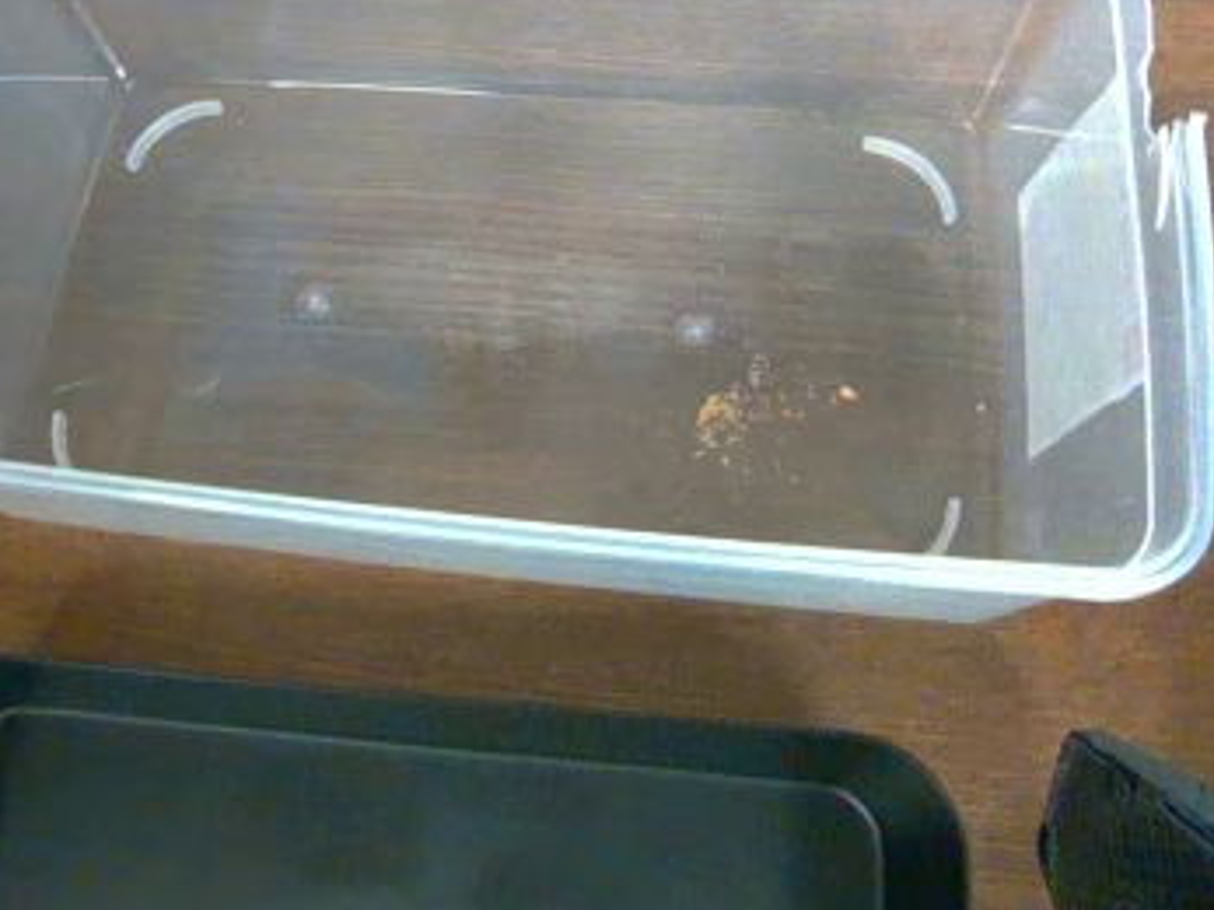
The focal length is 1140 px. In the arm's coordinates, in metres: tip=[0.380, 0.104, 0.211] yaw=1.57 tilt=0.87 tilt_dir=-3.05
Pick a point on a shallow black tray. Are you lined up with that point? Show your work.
Shallow black tray: pixel (246, 852)
Going straight down, the gripper lands at: (596, 857)
Gap right in the image ≈ -0.092 m
Gap up in the image ≈ 0.001 m
Image right, in the arm's axes = (cos(yaw), sin(yaw)) = (cos(1.57), sin(1.57)) = (0.001, 1.000)
Image up, in the arm's axes = (-sin(yaw), cos(yaw)) = (-1.000, 0.001)
Move = gap right * image right + gap up * image up = -0.092 * (0.001, 1.000) + 0.001 * (-1.000, 0.001) = (-0.001, -0.092) m
Target = tip + move = (0.380, 0.104) + (-0.001, -0.092) = (0.379, 0.012) m
Length of the move = sqrt((-0.001)^2 + (-0.092)^2) = 0.092 m
Lined up (within 0.02 m)? 0.092 >= 0.02, so no
